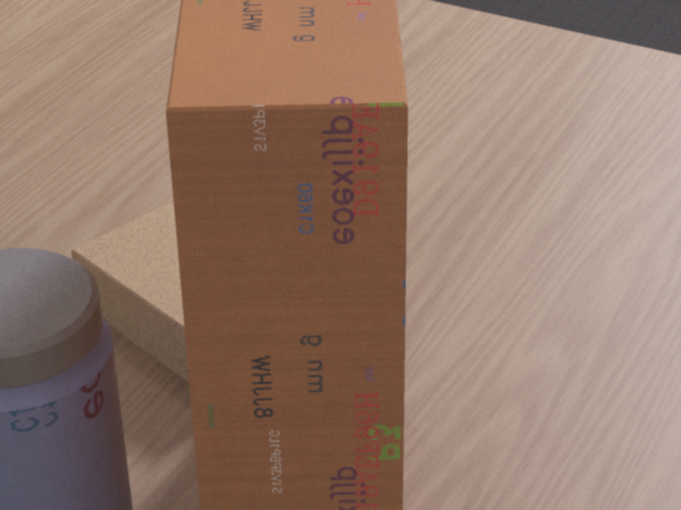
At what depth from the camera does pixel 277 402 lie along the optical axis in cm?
41.5

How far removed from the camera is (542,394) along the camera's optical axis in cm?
63.2

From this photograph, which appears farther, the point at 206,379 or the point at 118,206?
the point at 118,206

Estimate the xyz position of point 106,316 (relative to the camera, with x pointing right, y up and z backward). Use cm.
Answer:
(-9.8, -2.6, -67.0)

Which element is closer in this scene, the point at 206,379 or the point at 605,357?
the point at 206,379

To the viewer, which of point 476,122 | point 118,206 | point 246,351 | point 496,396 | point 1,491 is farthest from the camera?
point 476,122

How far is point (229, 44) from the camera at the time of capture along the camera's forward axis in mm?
390

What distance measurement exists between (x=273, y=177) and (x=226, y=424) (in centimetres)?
7.8

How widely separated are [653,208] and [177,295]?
234 millimetres

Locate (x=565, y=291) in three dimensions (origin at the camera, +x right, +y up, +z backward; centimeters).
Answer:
(9.7, -1.6, -68.8)

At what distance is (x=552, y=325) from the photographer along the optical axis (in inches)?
26.32

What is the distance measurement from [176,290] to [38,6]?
0.334 metres

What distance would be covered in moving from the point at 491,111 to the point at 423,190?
0.271 ft

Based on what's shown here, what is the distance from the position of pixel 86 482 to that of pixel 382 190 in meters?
0.171

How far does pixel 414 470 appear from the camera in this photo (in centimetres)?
59.7

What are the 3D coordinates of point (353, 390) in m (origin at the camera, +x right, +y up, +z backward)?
(0.003, -0.035, -0.414)

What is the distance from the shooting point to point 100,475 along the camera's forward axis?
19.76 inches

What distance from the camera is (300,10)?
0.405m

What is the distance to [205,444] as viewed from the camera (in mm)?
423

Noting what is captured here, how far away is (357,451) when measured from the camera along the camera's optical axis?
1.397ft

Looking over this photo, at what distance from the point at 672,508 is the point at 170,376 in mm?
204

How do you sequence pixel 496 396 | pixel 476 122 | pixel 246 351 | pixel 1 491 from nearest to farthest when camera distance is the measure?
1. pixel 246 351
2. pixel 1 491
3. pixel 496 396
4. pixel 476 122
